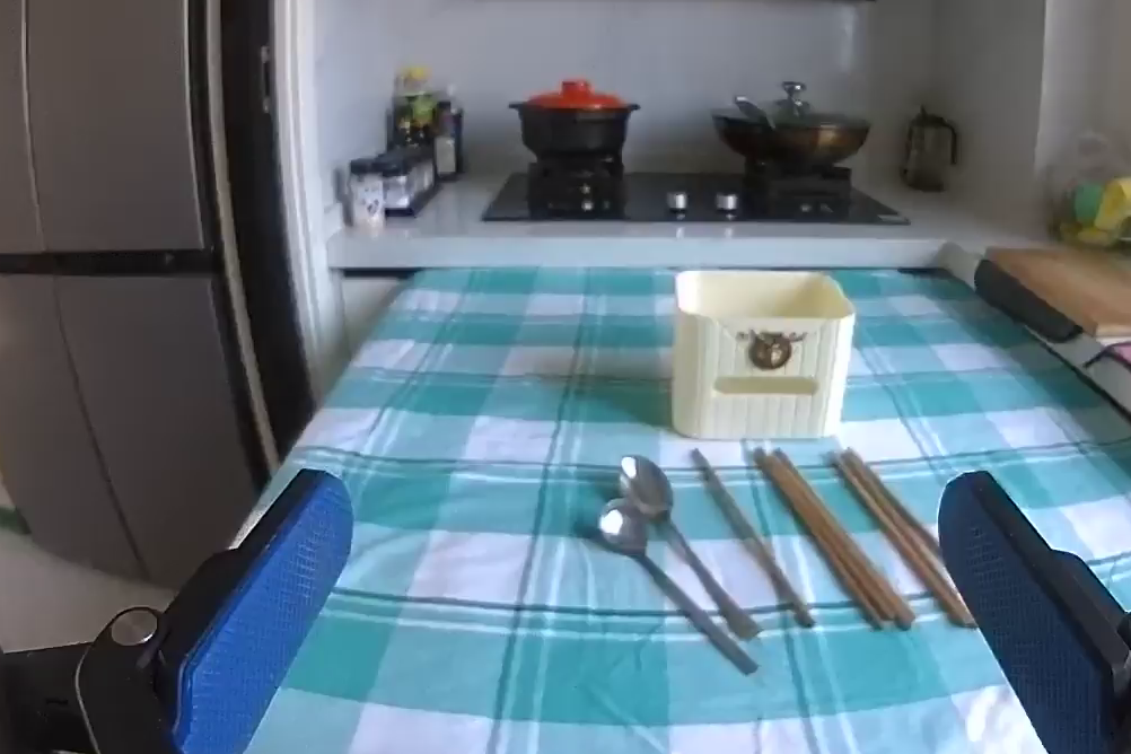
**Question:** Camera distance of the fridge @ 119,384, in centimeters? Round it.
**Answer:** 104 centimeters

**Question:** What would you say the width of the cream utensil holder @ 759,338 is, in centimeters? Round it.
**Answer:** 16 centimeters

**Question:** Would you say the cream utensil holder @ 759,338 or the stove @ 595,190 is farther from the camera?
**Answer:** the stove

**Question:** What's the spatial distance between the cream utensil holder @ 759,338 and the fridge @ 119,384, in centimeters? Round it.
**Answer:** 120 centimeters

